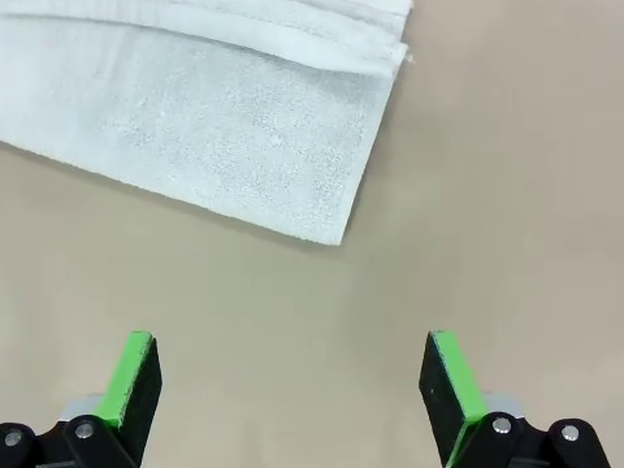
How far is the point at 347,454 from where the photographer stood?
1.030 ft

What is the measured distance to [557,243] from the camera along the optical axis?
0.912ft

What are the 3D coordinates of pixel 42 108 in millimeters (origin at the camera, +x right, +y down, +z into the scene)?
(-193, -90, 290)

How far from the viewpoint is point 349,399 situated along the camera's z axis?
0.307 m

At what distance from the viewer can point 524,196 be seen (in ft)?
0.904

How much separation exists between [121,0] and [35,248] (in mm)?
192

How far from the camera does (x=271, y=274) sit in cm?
29.7

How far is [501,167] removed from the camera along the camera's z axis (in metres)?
0.274

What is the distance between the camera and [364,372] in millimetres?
302

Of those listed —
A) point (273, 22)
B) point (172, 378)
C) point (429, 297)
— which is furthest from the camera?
point (172, 378)

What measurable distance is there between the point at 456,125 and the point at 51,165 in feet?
0.906

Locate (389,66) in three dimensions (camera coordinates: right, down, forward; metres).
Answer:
(0.048, -0.100, 0.269)

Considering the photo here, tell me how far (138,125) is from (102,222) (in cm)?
7.2

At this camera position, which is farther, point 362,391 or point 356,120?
point 362,391

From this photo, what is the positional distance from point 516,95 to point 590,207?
0.088 metres

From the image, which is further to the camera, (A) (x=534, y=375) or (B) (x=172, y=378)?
(B) (x=172, y=378)

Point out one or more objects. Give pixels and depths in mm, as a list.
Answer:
- towel (163, 115): 285 mm

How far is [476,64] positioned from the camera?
0.266m
